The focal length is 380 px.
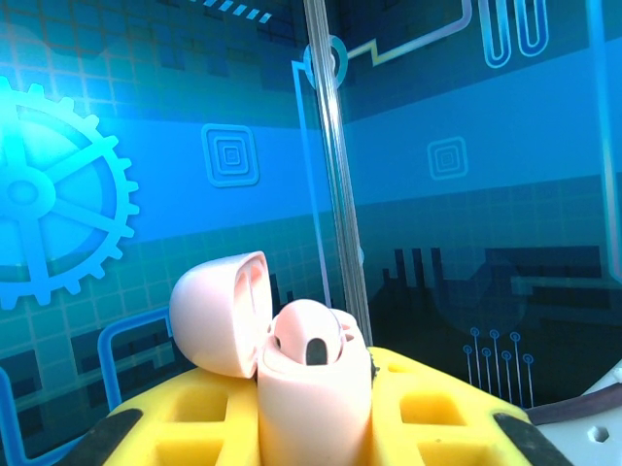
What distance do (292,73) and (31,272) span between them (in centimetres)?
62.3

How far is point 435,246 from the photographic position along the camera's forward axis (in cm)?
77.1

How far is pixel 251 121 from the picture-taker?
2.450 ft

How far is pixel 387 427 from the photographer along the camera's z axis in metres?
0.06

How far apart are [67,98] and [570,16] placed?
2.444 ft

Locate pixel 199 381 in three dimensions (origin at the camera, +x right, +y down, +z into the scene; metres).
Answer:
(-0.021, 0.029, 0.072)

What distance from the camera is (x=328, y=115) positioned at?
0.87 meters

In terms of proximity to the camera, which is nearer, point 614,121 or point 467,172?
point 614,121

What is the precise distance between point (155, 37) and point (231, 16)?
0.18m

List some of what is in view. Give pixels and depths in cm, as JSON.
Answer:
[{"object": "case", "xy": [317, 398], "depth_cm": 6.0}]

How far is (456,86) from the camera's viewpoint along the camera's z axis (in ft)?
2.28

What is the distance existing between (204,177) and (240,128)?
13.0 cm

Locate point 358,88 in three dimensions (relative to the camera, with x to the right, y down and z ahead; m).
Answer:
(0.105, -0.319, 0.838)

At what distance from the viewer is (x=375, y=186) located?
2.780ft

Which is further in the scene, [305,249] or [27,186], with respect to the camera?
[305,249]

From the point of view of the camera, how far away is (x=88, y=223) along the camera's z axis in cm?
53.2

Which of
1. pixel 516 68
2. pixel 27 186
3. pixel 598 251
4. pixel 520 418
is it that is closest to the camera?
pixel 520 418

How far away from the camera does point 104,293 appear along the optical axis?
540 mm
